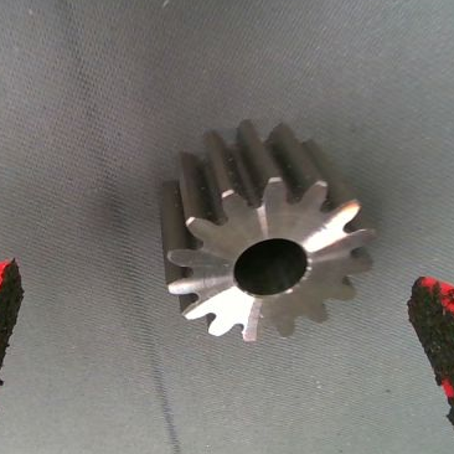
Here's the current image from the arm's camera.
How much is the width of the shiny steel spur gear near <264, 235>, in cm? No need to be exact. 4 centimetres
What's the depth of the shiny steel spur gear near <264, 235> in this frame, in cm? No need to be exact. 9 centimetres
